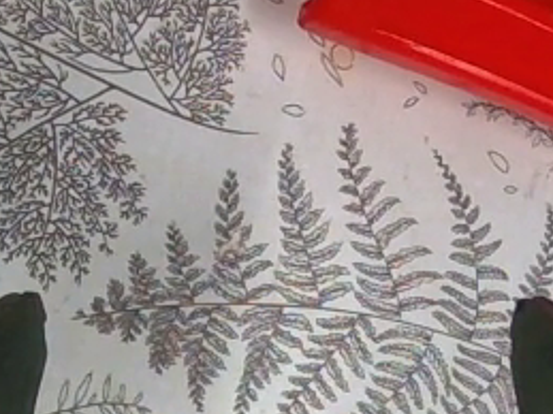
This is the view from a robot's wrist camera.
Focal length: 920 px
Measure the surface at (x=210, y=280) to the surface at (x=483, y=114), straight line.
Around 9.7 cm.
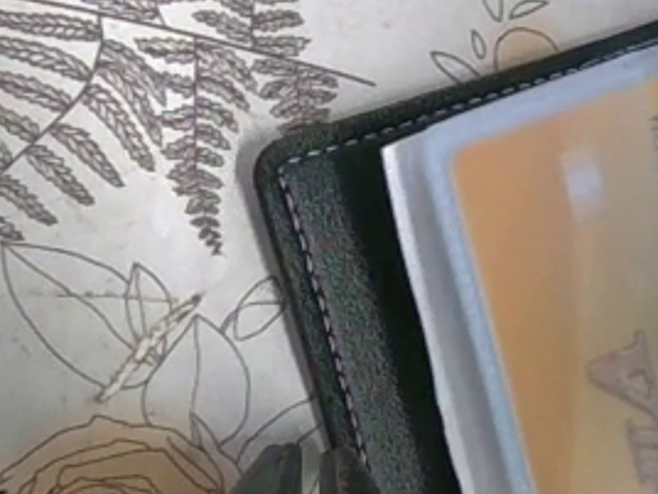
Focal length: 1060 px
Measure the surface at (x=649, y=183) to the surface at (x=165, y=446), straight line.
Around 8.3 cm.
